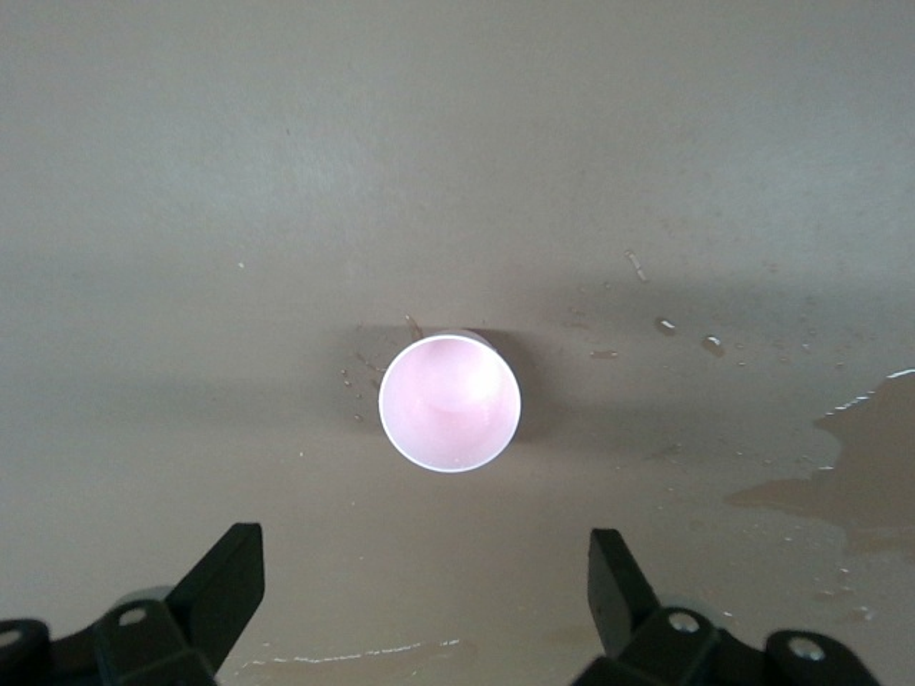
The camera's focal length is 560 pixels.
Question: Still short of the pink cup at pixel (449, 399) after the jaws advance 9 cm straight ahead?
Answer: Yes

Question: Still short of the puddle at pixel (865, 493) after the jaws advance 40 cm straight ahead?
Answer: No

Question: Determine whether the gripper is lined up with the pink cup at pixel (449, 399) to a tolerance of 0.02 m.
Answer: Yes

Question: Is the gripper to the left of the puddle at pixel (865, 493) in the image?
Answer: Yes

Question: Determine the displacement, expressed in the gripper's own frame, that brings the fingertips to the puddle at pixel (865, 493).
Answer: Right 29.6 cm, then down 6.0 cm, then forward 22.0 cm

